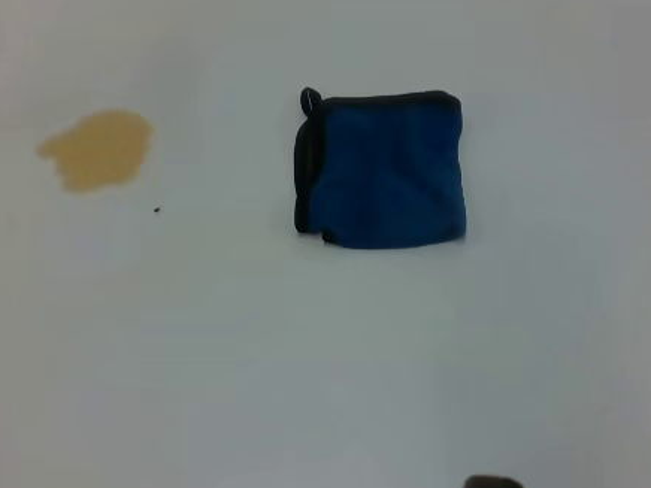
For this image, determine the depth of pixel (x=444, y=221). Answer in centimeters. Around 57.4 centimeters.
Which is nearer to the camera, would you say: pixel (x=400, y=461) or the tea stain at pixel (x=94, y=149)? The nearer one is pixel (x=400, y=461).
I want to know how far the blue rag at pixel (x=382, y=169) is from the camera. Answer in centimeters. 59.8 centimeters, roughly.
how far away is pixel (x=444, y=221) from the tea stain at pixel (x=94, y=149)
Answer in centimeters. About 25.2 centimeters, straight-line.
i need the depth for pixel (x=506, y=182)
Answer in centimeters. 60.1 centimeters from the camera.
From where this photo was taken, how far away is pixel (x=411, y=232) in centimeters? About 57.5 centimeters.
